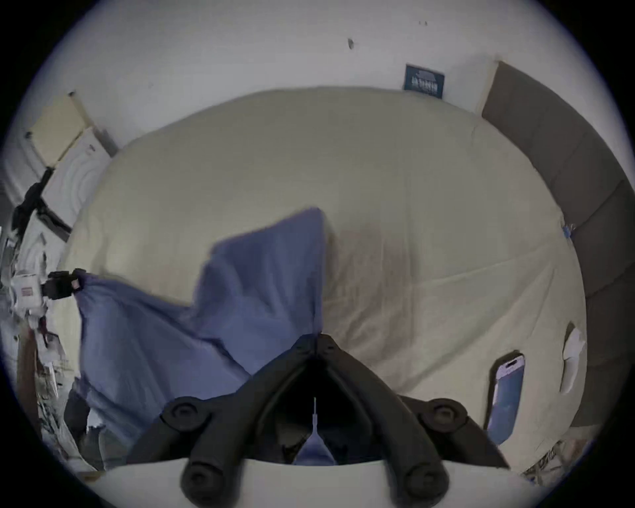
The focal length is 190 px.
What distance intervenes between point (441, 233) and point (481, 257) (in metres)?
0.071

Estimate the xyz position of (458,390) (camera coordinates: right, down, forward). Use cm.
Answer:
(16.3, 15.8, 13.8)

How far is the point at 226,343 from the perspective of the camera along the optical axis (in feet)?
0.589

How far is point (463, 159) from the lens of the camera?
0.278m

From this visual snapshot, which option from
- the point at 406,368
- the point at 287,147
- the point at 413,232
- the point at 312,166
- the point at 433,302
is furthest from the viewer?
the point at 287,147

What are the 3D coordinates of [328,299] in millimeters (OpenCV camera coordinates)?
(12, 48, 198)

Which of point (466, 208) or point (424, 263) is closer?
point (424, 263)

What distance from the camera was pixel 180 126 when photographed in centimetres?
52.4

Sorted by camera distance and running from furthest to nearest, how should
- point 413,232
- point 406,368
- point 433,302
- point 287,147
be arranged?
point 287,147
point 413,232
point 433,302
point 406,368

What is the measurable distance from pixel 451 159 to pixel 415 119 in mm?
182

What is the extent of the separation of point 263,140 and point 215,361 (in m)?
0.402

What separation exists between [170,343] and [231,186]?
0.262 m

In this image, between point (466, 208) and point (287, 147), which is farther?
point (287, 147)

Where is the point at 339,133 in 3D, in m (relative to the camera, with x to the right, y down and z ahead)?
(0.045, -0.248, 0.332)

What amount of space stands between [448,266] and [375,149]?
0.237 m

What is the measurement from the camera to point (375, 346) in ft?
0.570

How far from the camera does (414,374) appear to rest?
0.156 meters

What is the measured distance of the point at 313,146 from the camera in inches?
12.37

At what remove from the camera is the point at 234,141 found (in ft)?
1.177

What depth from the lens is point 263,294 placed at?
7.42 inches

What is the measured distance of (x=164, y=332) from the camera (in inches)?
7.39

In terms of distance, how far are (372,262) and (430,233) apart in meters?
0.093

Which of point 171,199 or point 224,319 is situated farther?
point 171,199
